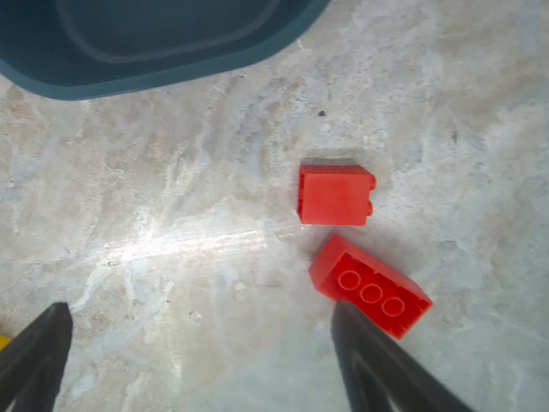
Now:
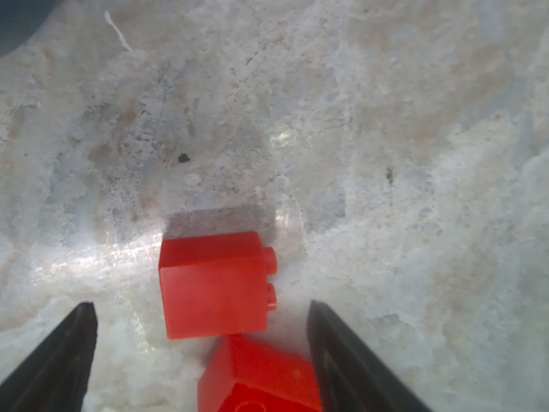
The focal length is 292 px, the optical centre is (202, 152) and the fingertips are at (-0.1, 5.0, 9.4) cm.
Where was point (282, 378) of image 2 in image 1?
[373, 261]
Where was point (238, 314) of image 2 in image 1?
[348, 211]
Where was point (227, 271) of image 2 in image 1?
[346, 181]
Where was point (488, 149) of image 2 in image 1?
[526, 125]
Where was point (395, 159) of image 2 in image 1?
[459, 125]
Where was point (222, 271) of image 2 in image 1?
[342, 180]
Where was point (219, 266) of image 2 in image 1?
[341, 177]
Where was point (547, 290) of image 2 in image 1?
out of view
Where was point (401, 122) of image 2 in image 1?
[464, 102]
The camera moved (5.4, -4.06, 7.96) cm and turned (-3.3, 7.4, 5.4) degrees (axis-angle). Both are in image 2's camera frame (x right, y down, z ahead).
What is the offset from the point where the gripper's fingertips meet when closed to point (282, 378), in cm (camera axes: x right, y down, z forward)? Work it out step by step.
Same point in image 1: (373, 261)
Lens distortion: small
Corrected for the turn = (373, 261) rotated by (3.3, -7.4, -5.4) degrees = (331, 223)
Parallax in y = 223 - 378 = -155 px
Pixels from centre = 223 - 152 = 71 px
Depth = (focal length × move down - pixels from centre × move ahead) / parallax = (292 × (-4.06) - 71 × 7.96) / (-155) = (-1185.52 - 565.16) / (-155) = -1750.68 / (-155) = 11.3 cm
Right of the camera ≈ 3.2 cm
Down from the camera ≈ 8.2 cm
From the fingertips = (right, down, depth) - fingertips = (3.2, 8.2, 11.3) - (-0.1, 5.0, 9.4) = (3.3, 3.2, 1.9) cm
Between the fingers? no
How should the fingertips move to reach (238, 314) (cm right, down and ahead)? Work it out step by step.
Same point in image 1: (348, 211)
Lens distortion: small
Corrected for the turn = (348, 211) rotated by (3.3, -7.4, -5.4) degrees = (306, 180)
Parallax in y = 180 - 314 = -134 px
Pixels from centre = 180 - 152 = 28 px
Depth = (focal length × move down - pixels from centre × move ahead) / parallax = (292 × (-4.06) - 28 × 7.96) / (-134) = (-1185.52 - 222.88) / (-134) = -1408.4 / (-134) = 10.5 cm
Right of the camera ≈ 1.3 cm
Down from the camera ≈ 5.5 cm
From the fingertips = (right, down, depth) - fingertips = (1.3, 5.5, 10.5) - (-0.1, 5.0, 9.4) = (1.4, 0.5, 1.1) cm
Between the fingers? maybe
